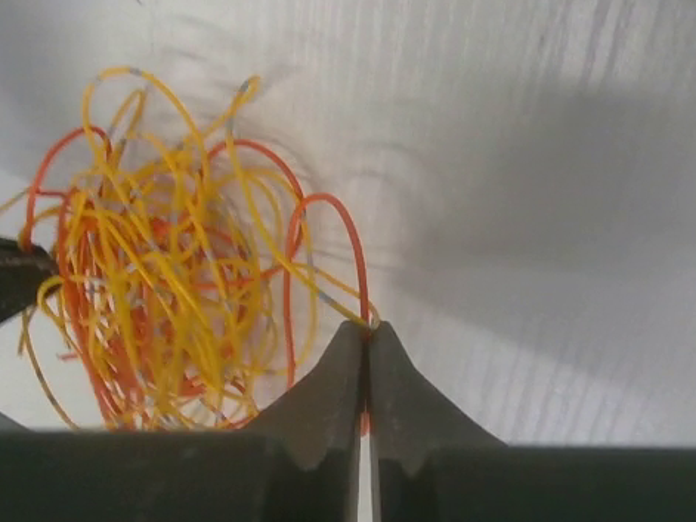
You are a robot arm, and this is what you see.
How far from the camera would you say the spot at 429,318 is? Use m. 0.165
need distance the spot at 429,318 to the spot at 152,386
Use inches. 3.5
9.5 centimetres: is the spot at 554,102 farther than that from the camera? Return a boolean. True
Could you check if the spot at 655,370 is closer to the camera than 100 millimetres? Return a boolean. False
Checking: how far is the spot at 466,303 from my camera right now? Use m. 0.157
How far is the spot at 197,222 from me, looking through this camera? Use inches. 6.9
